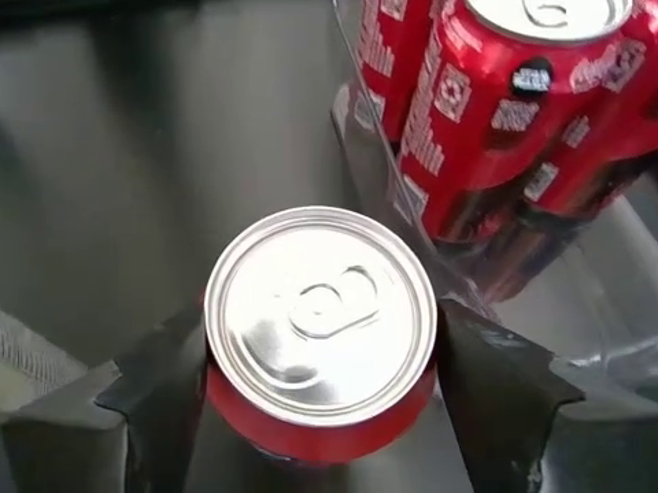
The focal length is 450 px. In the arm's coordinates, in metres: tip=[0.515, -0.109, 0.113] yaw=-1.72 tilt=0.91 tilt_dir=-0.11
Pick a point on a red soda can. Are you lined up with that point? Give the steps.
Red soda can: at (398, 19)
Spot straight below the gripper: (313, 324)
Gap right in the picture ~ 0.048 m
Gap up in the picture ~ 0.162 m
Picture right, in the arm's axes = (cos(yaw), sin(yaw)) = (cos(-1.72), sin(-1.72)) = (-0.149, -0.989)
Picture up, in the arm's axes = (-sin(yaw), cos(yaw)) = (0.989, -0.149)
Move = gap right * picture right + gap up * picture up = 0.048 * (-0.149, -0.989) + 0.162 * (0.989, -0.149) = (0.153, -0.072) m
Target = tip + move = (0.515, -0.109) + (0.153, -0.072) = (0.668, -0.181) m
Distance to move = sqrt(0.153**2 + (-0.072)**2) = 0.169 m
Lined up (within 0.02 m)? 0.169 >= 0.02, so no
